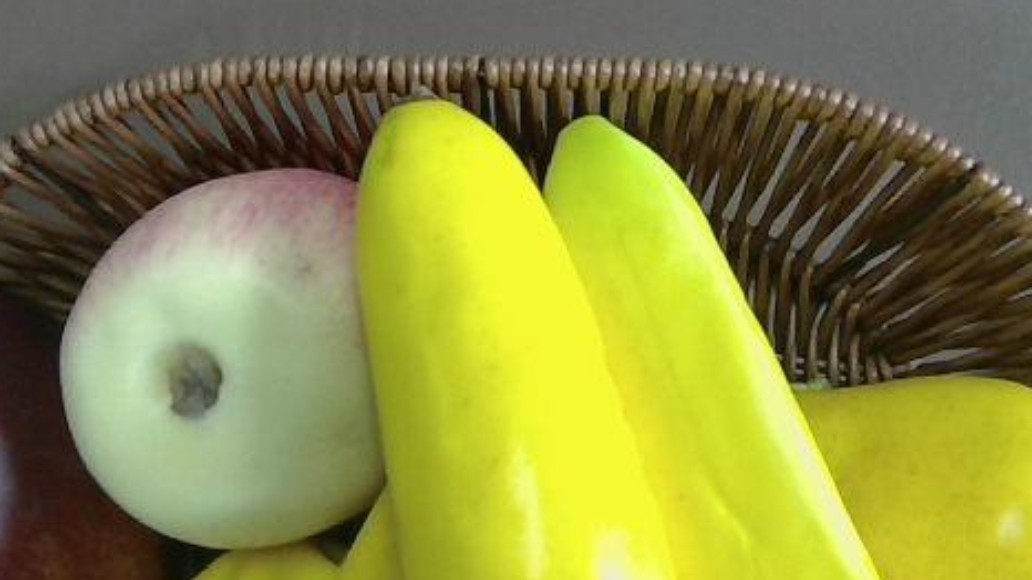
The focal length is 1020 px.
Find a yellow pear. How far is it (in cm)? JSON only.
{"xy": [997, 514], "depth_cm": 18.5}
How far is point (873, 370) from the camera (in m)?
0.25
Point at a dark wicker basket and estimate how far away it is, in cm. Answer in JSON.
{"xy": [889, 260], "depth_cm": 24.1}
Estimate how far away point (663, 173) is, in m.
0.20
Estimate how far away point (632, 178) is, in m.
0.20
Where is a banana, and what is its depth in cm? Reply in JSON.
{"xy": [534, 556], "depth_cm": 15.2}
